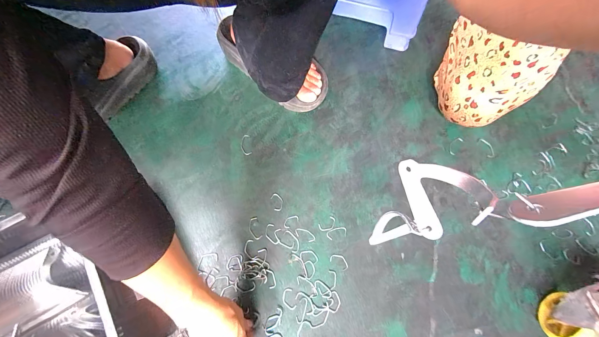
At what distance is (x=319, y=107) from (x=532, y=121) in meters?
0.41

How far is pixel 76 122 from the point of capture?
0.591 feet

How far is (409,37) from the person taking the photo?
1.666 feet

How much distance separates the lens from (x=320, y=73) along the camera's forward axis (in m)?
0.49

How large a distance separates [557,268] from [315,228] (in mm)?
402

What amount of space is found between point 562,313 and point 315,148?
1.445 ft

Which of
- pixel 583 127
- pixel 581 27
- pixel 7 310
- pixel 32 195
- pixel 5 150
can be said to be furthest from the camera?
pixel 583 127

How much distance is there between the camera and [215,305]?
12.37 inches

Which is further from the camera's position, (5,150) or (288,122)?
(288,122)

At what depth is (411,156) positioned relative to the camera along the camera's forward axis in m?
0.47

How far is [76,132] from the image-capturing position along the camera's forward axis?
0.18 meters

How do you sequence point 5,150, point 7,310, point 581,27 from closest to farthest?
point 581,27
point 5,150
point 7,310

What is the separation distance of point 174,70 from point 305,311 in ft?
1.71

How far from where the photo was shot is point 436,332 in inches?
15.69

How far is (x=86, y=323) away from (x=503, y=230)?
0.67 metres

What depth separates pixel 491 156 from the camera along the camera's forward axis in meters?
0.47

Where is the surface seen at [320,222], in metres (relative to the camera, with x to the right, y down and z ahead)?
(0.036, 0.094, 0.445)

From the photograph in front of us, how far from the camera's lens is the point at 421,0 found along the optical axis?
0.43 meters

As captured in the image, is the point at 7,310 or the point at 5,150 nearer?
the point at 5,150

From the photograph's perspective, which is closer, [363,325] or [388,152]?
[363,325]

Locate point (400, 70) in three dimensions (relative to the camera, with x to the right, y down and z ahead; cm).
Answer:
(20.8, -20.1, 52.2)

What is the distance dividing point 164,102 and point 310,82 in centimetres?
29.4

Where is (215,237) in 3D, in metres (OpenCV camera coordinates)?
(-0.145, 0.120, 0.440)
